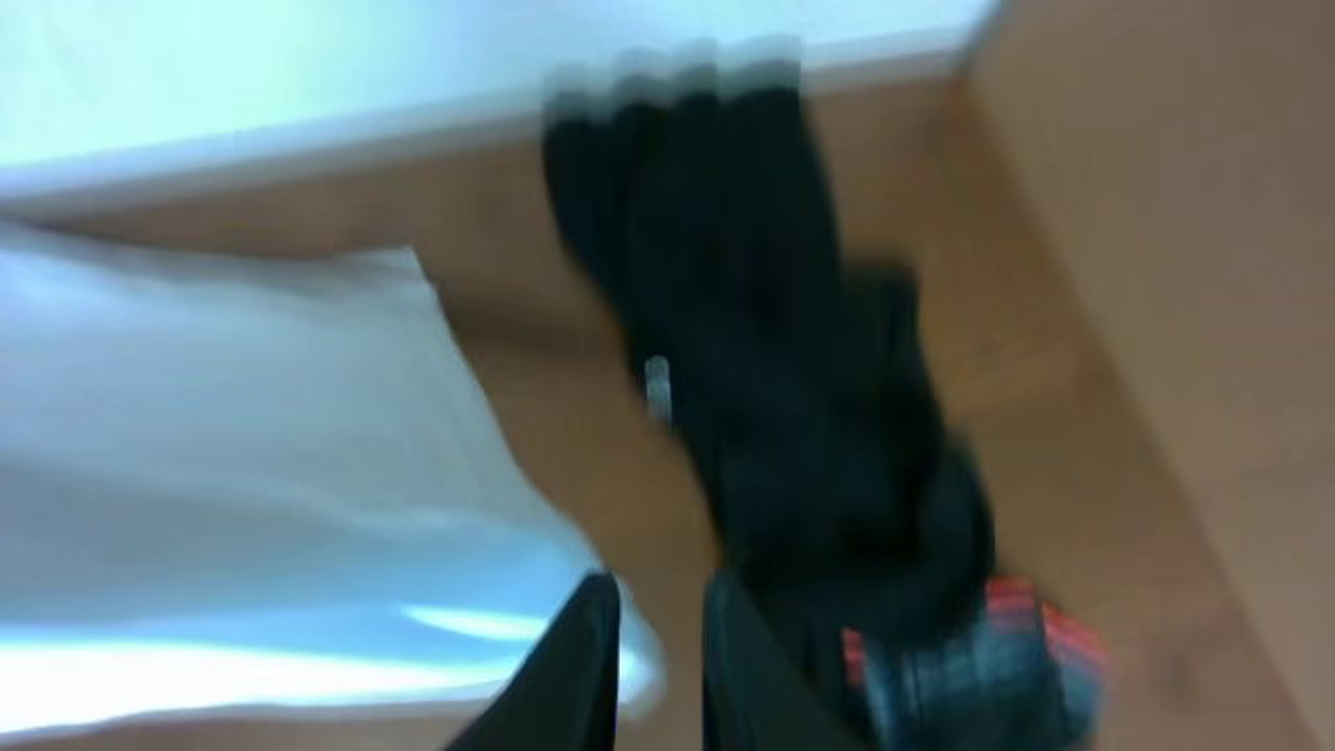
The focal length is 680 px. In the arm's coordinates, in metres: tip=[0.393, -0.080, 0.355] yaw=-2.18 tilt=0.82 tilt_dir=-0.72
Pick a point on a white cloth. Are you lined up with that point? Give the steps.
White cloth: pixel (288, 549)
Spot straight below the gripper: (592, 640)
Error right in the image ≈ -0.183 m
Error up in the image ≈ 0.048 m
Image right, in the arm's axes = (cos(yaw), sin(yaw)) = (cos(-2.18), sin(-2.18)) = (-0.572, -0.820)
Image up, in the arm's axes = (-sin(yaw), cos(yaw)) = (0.820, -0.572)
Move = error right × image right + error up × image up = -0.183 × (-0.572, -0.820) + 0.048 × (0.820, -0.572) = (0.144, 0.123) m
New position = tip + move = (0.393, -0.080) + (0.144, 0.123) = (0.537, 0.043) m
Distance to move = √(0.144² + 0.123²) = 0.189 m
Lined up (within 0.02 m)? 0.189 ≥ 0.02, so no
